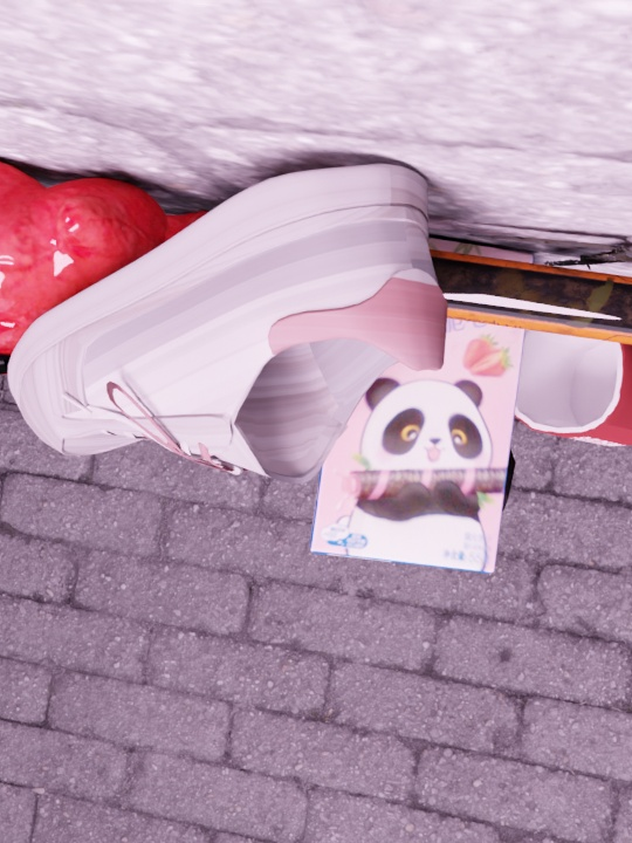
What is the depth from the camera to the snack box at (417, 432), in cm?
50.9
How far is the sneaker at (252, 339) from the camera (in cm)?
43.4
